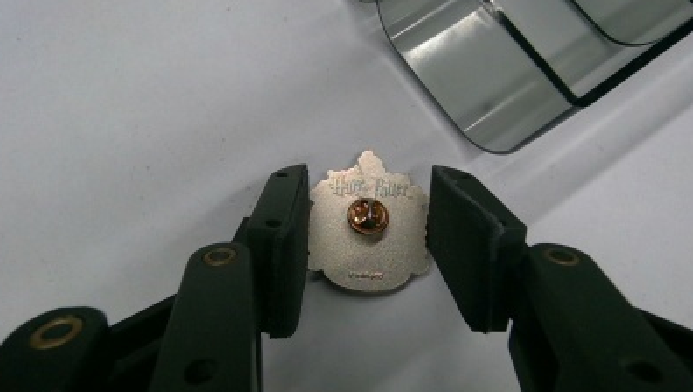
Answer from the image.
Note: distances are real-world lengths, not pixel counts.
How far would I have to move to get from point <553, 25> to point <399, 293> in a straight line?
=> 4.0 inches
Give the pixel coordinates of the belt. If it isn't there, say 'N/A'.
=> N/A
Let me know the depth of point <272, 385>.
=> 4.0 inches
